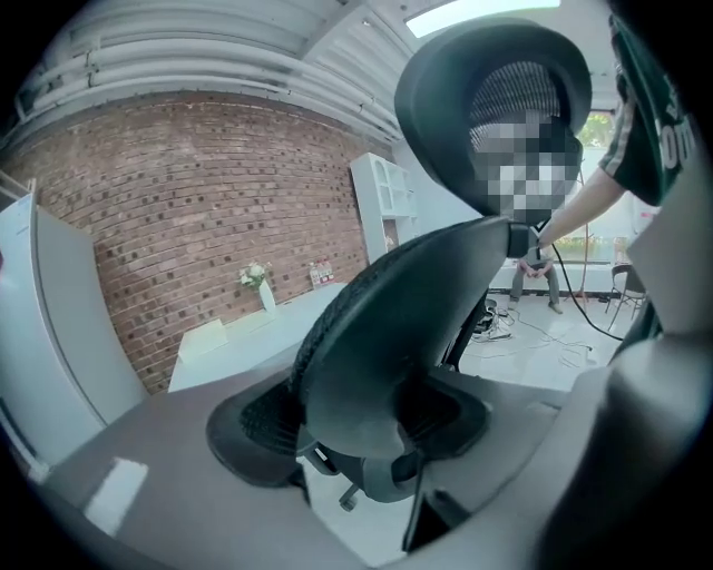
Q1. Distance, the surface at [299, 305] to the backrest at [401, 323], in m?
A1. The distance from the surface at [299, 305] to the backrest at [401, 323] is 1.101 m.

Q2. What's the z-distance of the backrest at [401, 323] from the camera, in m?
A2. The distance between the camera and the backrest at [401, 323] comes out to 0.061 m.

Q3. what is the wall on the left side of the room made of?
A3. it looks like reddish-brown brick.

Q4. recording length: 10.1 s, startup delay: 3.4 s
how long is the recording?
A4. the recording is 10.1 s long.

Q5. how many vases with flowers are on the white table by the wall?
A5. there's one vase with flowers.

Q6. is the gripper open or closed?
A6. can't tell, no jaws clearly visible

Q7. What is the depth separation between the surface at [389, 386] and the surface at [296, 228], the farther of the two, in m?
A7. How much farther the surface at [296, 228] is than the surface at [389, 386] from the camera: 1.212 m.

